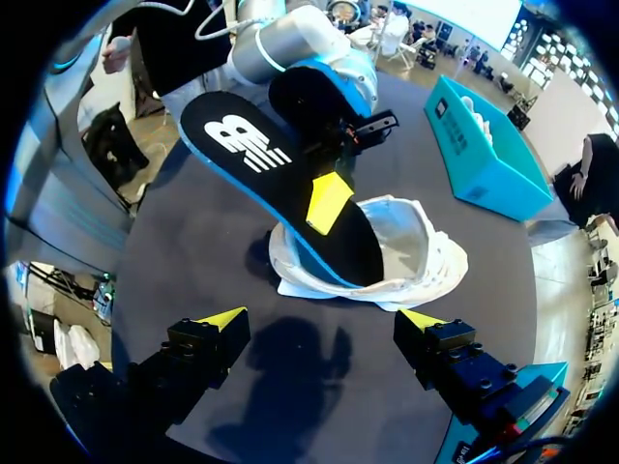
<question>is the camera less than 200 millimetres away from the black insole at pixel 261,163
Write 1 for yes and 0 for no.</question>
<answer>1</answer>
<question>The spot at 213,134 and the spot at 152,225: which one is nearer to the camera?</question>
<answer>Between the spot at 152,225 and the spot at 213,134, the nearer to the camera turns out to be the spot at 213,134.</answer>
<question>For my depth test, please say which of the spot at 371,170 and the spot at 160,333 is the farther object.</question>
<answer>Comparing the spot at 160,333 and the spot at 371,170, the more distant object is the spot at 371,170.</answer>
